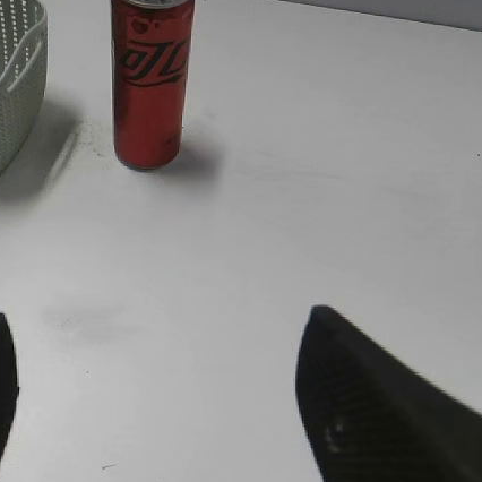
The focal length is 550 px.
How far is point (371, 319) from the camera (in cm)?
36.7
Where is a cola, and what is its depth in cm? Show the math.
Position in the image: (152, 78)
Edge pixels: (112, 79), (186, 79)
Apparent size = 186 - 112 = 74 px
True size ≈ 5.2 cm
Depth = focal length * true size / apparent size = 550 * 5.2 / 74 = 38.6 cm
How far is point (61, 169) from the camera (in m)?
0.440
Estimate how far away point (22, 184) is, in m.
0.427
